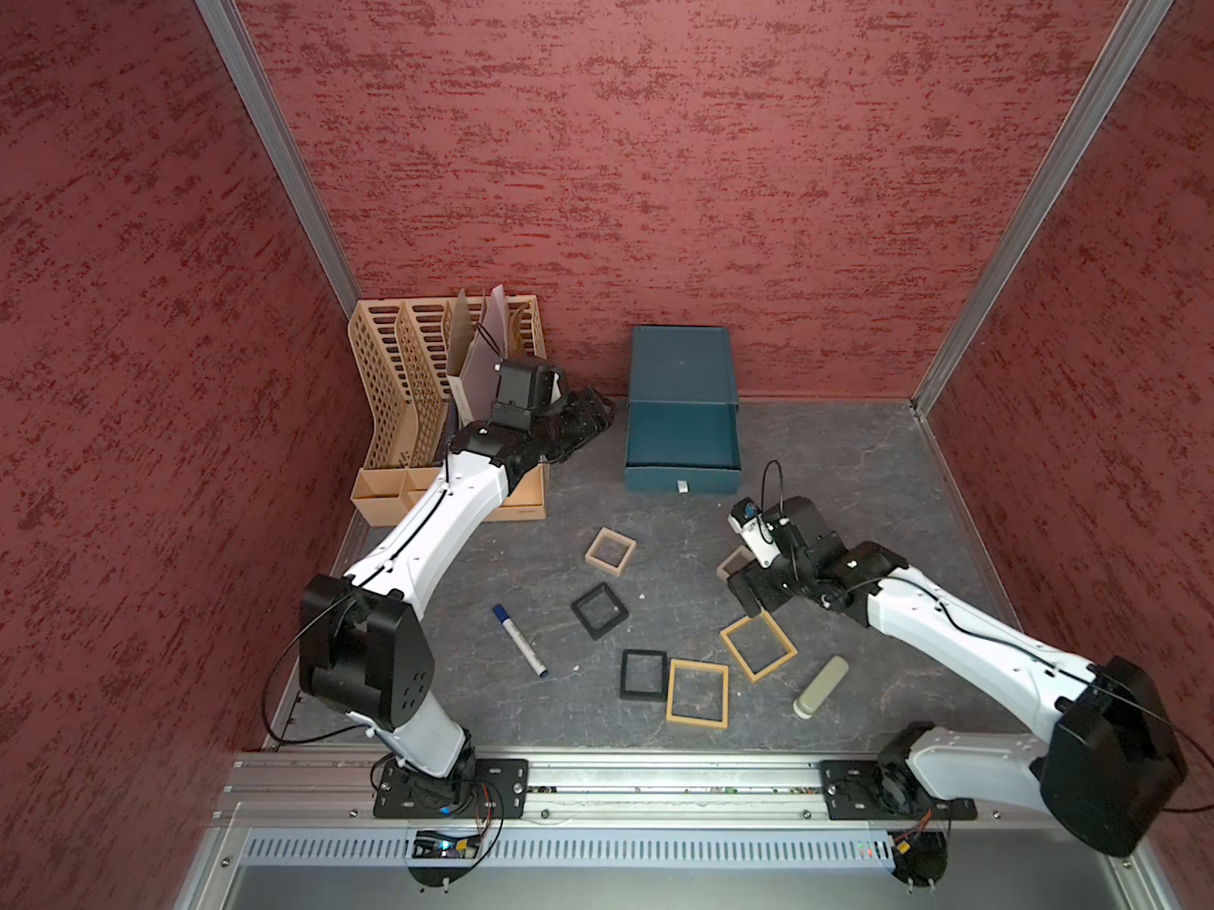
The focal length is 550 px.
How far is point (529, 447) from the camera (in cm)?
62.1
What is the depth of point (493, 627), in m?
0.912
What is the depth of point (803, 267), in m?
1.012
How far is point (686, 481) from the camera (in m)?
0.872
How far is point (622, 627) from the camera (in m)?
0.909
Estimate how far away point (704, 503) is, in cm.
106.4
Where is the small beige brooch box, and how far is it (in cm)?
(612, 553), 99.0 cm
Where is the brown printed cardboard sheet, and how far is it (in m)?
(459, 324), 0.965 m
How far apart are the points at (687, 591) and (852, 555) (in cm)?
39.5
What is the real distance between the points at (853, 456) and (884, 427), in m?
0.116
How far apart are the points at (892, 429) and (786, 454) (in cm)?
25.3
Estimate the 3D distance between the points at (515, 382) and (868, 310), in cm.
78.2
